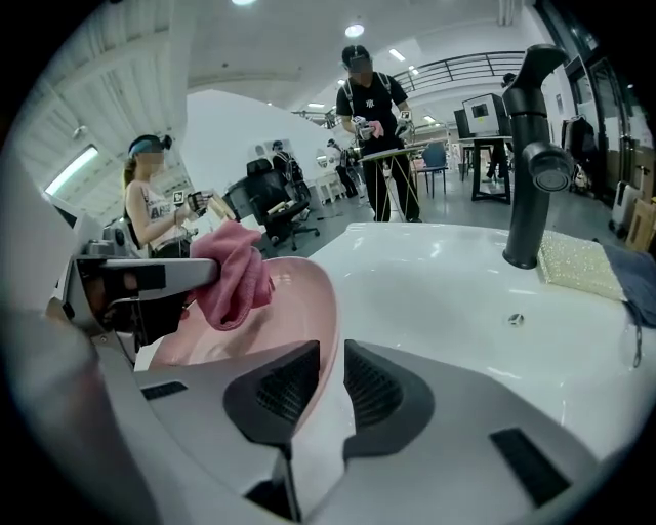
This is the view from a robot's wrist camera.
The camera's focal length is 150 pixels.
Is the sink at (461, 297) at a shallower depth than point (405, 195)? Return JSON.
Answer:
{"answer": true}
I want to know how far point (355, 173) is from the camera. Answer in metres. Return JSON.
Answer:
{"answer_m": 3.423}
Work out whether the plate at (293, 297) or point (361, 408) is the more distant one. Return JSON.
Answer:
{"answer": "plate at (293, 297)"}
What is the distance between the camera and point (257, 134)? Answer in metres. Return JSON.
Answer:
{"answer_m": 2.354}
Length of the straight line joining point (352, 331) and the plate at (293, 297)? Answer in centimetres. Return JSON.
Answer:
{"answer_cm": 7.5}
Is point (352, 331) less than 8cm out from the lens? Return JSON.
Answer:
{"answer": false}
